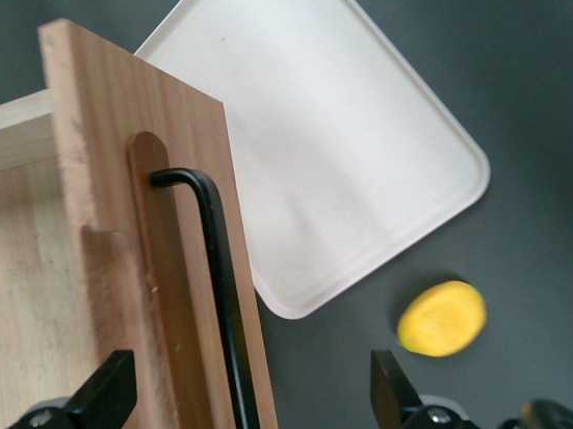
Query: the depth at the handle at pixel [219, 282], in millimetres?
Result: About 172 mm
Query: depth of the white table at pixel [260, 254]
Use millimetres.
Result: Not in view
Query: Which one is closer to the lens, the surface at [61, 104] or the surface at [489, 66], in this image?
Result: The surface at [61, 104]
